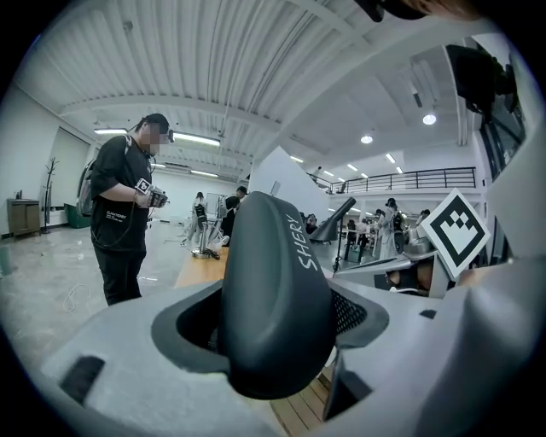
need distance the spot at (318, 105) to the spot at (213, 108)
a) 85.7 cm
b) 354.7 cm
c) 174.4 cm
c
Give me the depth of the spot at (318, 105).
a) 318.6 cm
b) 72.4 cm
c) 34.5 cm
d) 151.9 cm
d
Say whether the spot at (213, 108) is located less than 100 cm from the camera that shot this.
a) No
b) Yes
a
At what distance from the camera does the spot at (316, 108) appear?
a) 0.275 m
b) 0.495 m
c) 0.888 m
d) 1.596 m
d
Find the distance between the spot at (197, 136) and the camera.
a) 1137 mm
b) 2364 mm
b
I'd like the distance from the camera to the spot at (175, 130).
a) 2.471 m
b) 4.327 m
a
